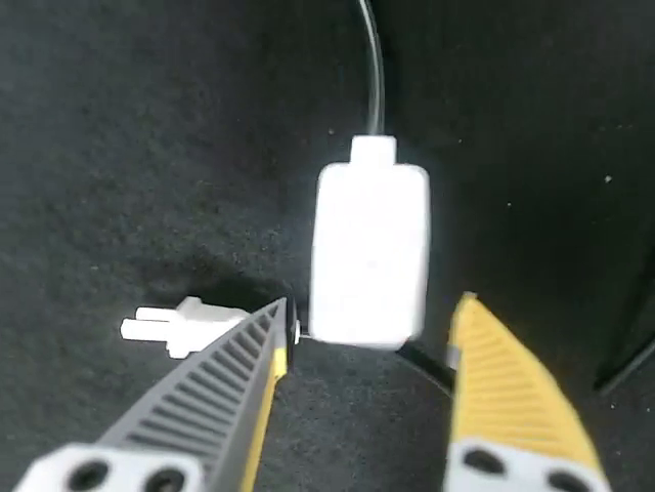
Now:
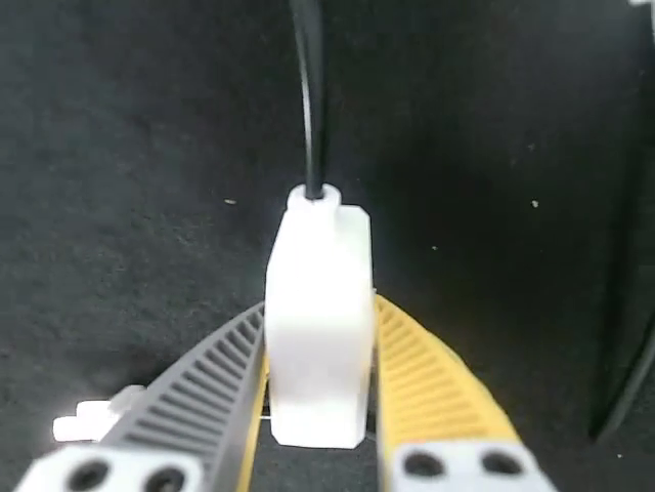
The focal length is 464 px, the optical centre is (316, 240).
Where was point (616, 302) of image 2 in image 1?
[647, 277]
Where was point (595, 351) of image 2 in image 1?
[618, 316]
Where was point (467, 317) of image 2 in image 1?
[519, 273]
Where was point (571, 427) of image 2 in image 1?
[580, 378]
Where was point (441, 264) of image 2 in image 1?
[510, 223]
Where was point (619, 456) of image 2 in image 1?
[612, 406]
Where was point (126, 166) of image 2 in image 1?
[230, 82]
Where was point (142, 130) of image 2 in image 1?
[255, 48]
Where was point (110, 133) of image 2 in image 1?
[220, 45]
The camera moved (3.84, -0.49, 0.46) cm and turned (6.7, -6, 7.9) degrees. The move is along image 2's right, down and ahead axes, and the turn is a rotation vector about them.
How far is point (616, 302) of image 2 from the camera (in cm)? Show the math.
Same point in image 1: (647, 277)
Lens distortion: small
With the camera's turn undone = (647, 277) rotated by (-6.7, 6, -7.9) degrees = (737, 284)
Disparity in x = 737 - 616 = 121 px
Pixels from centre = 737 - 316 = 421 px
Depth = (focal length × move right - pixels from centre × move ahead) / disparity = (464 × 3.84 - 421 × 0.46) / 121 = (1781.76 - 193.66) / 121 = 1588.1 / 121 = 13.1 cm
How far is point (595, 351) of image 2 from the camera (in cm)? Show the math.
Same point in image 1: (618, 316)
Lens distortion: small
With the camera's turn undone = (618, 316) rotated by (-6.7, 6, -7.9) degrees = (713, 331)
Disparity in x = 713 - 595 = 118 px
Pixels from centre = 713 - 316 = 397 px
Depth = (focal length × move right - pixels from centre × move ahead) / disparity = (464 × 3.84 - 397 × 0.46) / 118 = (1781.76 - 182.62) / 118 = 1599.14 / 118 = 13.6 cm
